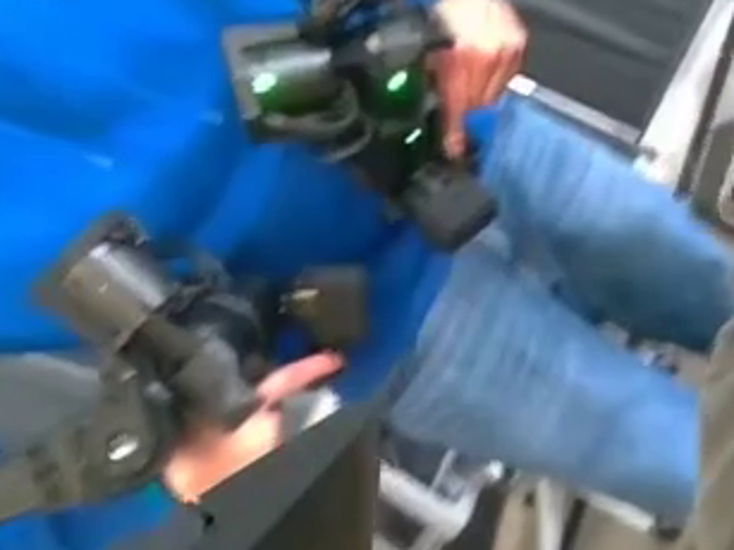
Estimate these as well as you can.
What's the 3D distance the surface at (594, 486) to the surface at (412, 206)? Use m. Roughly 0.420 m.
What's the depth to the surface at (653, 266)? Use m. Roughly 0.812 m.
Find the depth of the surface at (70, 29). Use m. Roughly 0.575 m.
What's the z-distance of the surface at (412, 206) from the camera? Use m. Roughly 0.579 m.
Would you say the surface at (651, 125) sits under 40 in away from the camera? No.
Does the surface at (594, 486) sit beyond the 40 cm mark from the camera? Yes.
